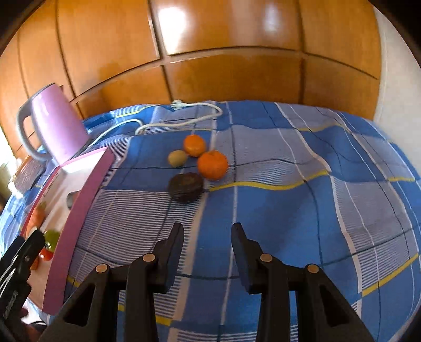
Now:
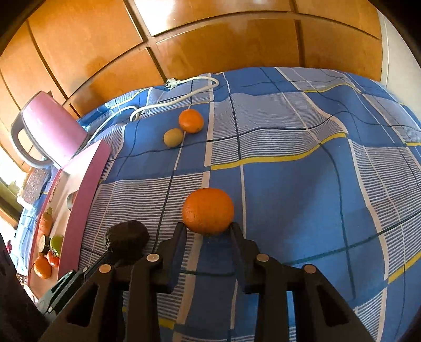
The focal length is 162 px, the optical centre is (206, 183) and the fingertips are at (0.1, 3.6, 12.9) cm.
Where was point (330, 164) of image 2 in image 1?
[311, 197]
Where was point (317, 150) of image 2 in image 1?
[301, 185]
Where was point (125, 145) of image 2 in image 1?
[128, 157]
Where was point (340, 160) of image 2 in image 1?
[320, 194]
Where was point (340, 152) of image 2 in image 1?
[321, 187]
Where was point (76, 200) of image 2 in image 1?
[77, 200]
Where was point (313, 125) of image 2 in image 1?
[301, 161]
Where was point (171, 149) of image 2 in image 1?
[174, 168]
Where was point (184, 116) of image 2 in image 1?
[189, 140]
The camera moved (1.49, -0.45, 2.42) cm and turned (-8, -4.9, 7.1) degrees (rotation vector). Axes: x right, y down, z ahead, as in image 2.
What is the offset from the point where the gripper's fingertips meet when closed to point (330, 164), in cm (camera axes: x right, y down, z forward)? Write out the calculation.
In image 1: (311, 197)
Lens distortion: too large to triangulate
Depth ≈ 11.7 cm
Right of the camera ≈ 11.4 cm
Down from the camera ≈ -1.7 cm
Offset = (right, down, depth) - fingertips = (11.4, -1.7, 11.7) - (0.1, 3.6, 12.9) = (11.3, -5.3, -1.2) cm
Is that point where the fingertips would close? no
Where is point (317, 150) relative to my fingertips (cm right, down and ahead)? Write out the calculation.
In image 1: (301, 185)
Lens distortion: too large to triangulate
Depth ≈ 13.4 cm
Right of the camera ≈ 11.2 cm
Down from the camera ≈ -3.3 cm
Offset = (right, down, depth) - fingertips = (11.2, -3.3, 13.4) - (0.1, 3.6, 12.9) = (11.1, -6.9, 0.5) cm
Is that point where the fingertips would close? no
